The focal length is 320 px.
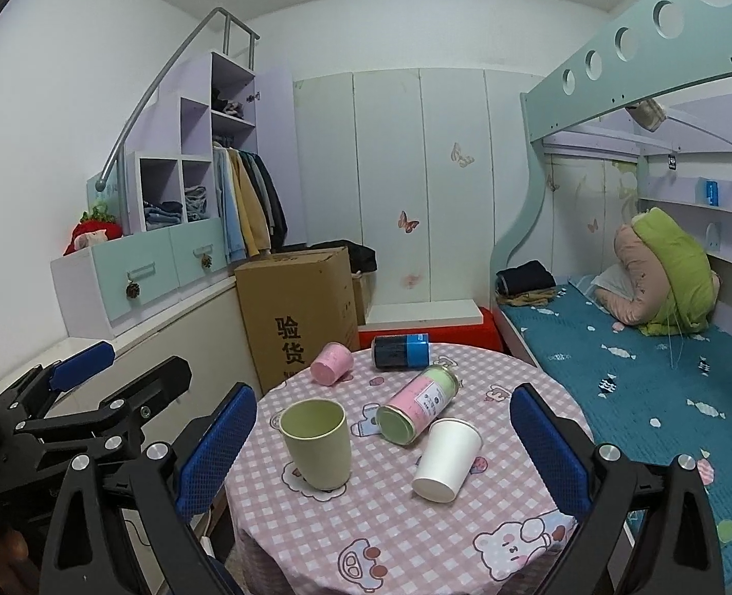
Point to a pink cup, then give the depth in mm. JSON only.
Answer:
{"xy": [331, 362], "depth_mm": 585}

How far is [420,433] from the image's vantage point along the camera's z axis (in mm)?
434

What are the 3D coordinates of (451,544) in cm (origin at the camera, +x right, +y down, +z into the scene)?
(8.6, 25.8, 24.8)

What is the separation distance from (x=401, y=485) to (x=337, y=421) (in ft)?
0.38

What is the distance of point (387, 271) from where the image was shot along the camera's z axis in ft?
6.29

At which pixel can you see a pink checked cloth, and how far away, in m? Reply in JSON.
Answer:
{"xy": [392, 523], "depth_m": 0.288}

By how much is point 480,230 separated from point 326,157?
101.0cm

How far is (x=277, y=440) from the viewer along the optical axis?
447 mm

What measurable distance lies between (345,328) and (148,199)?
1060 millimetres

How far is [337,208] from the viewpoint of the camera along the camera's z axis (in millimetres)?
1841

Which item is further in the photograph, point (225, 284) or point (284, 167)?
point (284, 167)

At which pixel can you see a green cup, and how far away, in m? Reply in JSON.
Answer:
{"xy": [317, 444], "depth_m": 0.310}

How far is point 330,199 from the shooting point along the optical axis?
1.83 metres

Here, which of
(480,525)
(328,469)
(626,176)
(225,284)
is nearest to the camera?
(480,525)

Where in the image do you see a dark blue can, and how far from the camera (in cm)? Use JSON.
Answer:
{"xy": [401, 351], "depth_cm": 60.0}

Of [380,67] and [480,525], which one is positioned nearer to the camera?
[480,525]

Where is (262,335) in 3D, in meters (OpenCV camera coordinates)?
(-0.453, 0.164, 1.341)

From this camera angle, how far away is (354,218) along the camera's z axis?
184.7cm

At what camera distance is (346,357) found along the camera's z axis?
0.61m

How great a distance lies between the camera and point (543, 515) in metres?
0.25

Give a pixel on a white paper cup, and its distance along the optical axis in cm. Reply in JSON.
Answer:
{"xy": [447, 459], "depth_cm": 31.2}

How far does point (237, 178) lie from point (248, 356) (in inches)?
33.32
